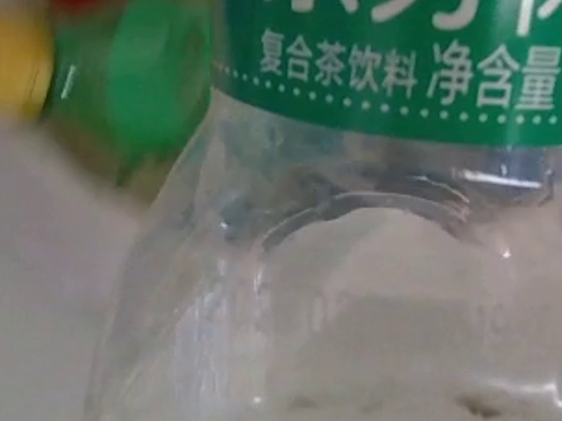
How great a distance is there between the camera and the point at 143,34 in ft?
0.80

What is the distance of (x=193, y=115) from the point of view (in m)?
0.25

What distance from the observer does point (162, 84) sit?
24.4 cm

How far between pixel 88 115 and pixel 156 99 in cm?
2.2

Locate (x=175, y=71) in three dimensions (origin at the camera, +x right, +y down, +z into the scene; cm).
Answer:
(-3.4, -4.5, 24.5)

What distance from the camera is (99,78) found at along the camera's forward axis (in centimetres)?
23.5

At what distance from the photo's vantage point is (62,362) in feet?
1.64

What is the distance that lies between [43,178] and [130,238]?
32 millimetres

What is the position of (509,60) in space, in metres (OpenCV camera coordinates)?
(0.030, -0.020, 0.095)

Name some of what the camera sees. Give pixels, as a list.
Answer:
- clear bottle (388, 364)

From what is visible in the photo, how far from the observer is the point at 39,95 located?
225 millimetres

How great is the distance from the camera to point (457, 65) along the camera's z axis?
0.10 metres

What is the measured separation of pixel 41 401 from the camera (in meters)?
0.49
